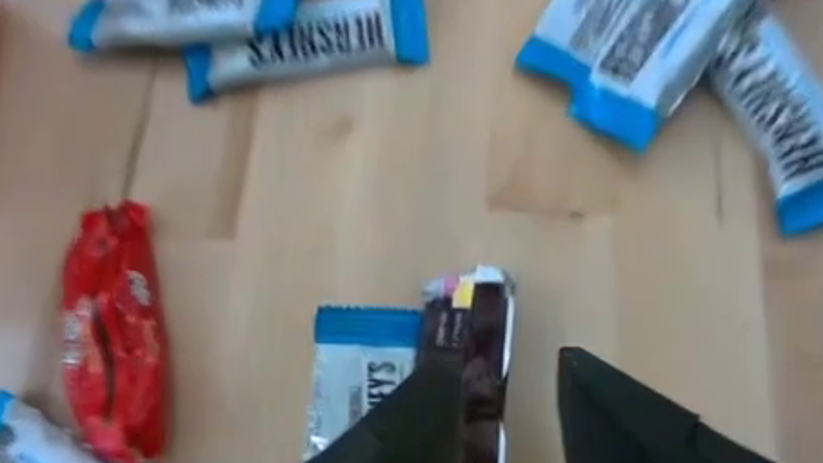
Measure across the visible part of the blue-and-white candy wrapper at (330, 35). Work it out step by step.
Actual span ≈ 9.2 cm
Edges: (185, 60), (425, 20)
Span in pixels = sqrt((425 - 185)^2 + (60 - 20)^2) = 243 px
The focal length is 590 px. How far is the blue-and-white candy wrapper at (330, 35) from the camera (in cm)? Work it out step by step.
Distance from the camera = focal length * actual span / span in pixels = 590 * 9.2 / 243 = 22.3 cm
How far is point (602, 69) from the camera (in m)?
0.20
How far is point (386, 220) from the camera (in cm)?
20.2
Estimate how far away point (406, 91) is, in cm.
21.6
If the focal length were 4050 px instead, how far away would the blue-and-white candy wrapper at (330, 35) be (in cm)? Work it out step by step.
Distance from the camera = focal length * actual span / span in pixels = 4050 * 9.2 / 243 = 153.3 cm
